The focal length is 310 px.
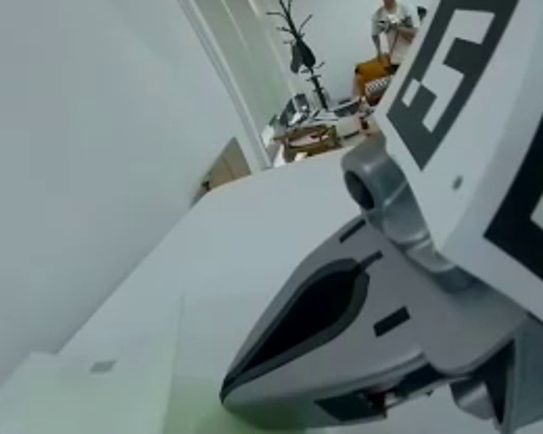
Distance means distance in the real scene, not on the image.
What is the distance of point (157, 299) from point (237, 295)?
0.127 metres

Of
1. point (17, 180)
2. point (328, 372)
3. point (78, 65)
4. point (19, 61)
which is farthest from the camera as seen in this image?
point (78, 65)

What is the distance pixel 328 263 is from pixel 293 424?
7.6 cm

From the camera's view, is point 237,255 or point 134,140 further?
point 134,140

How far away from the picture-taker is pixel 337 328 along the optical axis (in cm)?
11.9

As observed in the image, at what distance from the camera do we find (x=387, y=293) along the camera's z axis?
115 mm

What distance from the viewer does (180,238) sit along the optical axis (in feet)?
1.864

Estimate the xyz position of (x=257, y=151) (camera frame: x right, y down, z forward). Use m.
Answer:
(-0.067, -0.359, 1.785)

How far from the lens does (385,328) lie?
0.342 ft

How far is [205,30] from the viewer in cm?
153.1

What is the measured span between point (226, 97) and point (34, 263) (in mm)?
1350

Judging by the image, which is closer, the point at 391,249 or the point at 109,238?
the point at 391,249

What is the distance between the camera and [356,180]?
132 millimetres

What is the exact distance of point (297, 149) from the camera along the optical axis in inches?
87.10

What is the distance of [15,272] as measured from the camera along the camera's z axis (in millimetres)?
389

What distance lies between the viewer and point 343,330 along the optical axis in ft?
0.382

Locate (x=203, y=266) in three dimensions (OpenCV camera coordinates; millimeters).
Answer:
(-97, 71, 453)

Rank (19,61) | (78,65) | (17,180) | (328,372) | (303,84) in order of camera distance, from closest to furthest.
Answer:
(328,372), (17,180), (19,61), (78,65), (303,84)

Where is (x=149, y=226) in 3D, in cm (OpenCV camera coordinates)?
(-30.2, 1.7, 75.8)

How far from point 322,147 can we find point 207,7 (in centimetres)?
151.0

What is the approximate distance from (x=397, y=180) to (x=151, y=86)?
3.330 feet

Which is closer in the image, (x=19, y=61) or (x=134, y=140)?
(x=19, y=61)
